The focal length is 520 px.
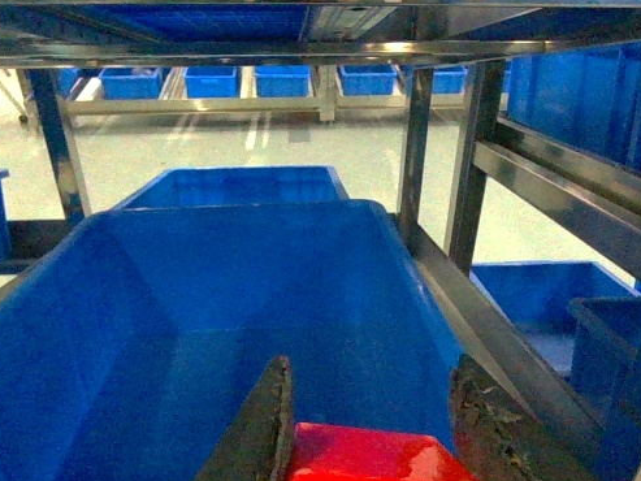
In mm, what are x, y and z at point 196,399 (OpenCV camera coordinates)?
(-129, 167, 544)

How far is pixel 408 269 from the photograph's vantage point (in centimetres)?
44.5

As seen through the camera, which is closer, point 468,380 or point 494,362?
point 468,380

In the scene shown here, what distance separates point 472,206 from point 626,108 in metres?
0.38

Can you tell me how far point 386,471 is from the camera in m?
0.08

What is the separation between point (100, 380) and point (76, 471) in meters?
0.11

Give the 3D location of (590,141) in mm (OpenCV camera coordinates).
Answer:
(374, -138, 723)

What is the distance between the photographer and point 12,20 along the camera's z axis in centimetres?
32.2

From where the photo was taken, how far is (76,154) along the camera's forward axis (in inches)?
39.24

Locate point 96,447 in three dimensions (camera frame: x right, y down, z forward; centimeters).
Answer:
(-20.6, 19.2, 47.8)

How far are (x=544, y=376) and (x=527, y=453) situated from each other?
0.52 m

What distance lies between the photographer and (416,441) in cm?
9.0

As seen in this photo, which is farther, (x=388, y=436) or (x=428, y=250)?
(x=428, y=250)

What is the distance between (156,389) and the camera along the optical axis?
1.827 feet

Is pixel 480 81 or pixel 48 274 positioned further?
pixel 480 81

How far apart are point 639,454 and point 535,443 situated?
32.0cm

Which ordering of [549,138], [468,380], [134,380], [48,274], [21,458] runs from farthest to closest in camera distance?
1. [549,138]
2. [134,380]
3. [48,274]
4. [21,458]
5. [468,380]

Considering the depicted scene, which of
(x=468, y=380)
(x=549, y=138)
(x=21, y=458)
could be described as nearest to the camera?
(x=468, y=380)

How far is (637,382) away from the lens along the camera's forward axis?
0.32 m

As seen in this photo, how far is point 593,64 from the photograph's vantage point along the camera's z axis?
722 mm

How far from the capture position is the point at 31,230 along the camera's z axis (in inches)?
41.33

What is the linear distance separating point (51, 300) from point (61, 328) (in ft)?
0.10

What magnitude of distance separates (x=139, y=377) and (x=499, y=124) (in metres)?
0.72
